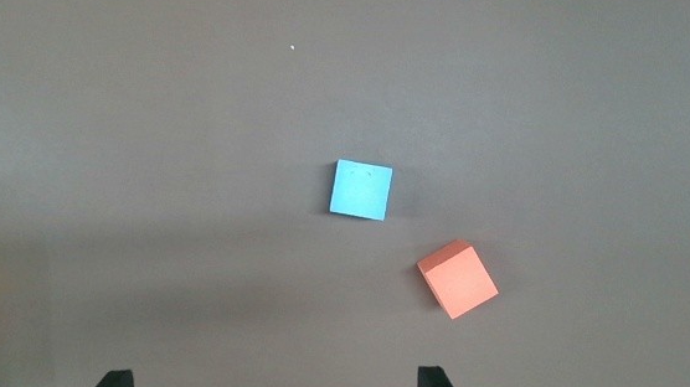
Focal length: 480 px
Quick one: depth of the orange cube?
roughly 53.5 centimetres

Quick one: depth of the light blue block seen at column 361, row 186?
roughly 53.4 centimetres

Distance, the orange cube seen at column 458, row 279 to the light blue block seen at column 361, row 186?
roughly 15.0 centimetres

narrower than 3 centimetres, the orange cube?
no

